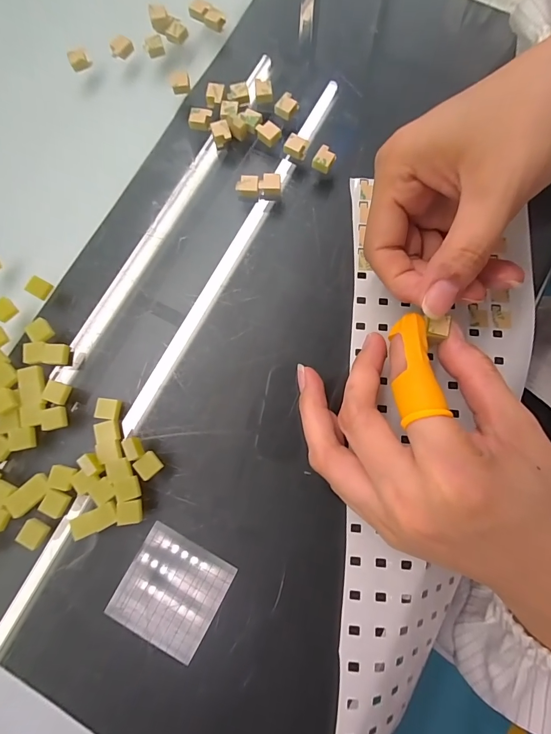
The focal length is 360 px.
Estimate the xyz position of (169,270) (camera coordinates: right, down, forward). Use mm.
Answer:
(-274, -250, 927)

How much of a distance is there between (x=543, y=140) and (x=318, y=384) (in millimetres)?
127

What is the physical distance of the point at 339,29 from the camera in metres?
0.944

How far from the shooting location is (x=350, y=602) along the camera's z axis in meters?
0.166

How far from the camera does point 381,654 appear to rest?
16.3 cm

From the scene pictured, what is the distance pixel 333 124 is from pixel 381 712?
4.060 feet

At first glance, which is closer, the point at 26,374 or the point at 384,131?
the point at 26,374

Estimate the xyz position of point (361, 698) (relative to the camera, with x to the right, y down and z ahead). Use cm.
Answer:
(3.8, 14.7, 16.0)

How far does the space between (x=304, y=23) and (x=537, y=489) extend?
3.945ft

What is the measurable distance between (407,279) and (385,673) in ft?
0.586

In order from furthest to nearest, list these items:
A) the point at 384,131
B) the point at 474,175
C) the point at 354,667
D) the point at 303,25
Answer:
1. the point at 384,131
2. the point at 303,25
3. the point at 354,667
4. the point at 474,175

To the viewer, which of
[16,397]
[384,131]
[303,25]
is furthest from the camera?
[384,131]

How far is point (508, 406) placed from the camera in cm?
14.8

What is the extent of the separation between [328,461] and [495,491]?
0.061 meters

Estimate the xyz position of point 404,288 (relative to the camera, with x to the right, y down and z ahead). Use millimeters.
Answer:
(58, -36, 163)

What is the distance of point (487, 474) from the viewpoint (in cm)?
12.3

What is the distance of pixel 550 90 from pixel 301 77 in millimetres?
1200

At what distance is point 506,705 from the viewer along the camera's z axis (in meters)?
0.185

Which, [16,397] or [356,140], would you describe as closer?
[16,397]

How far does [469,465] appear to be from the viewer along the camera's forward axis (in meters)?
0.124

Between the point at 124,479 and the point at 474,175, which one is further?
the point at 124,479

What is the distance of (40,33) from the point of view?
633 millimetres

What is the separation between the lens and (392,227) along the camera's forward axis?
0.161 metres
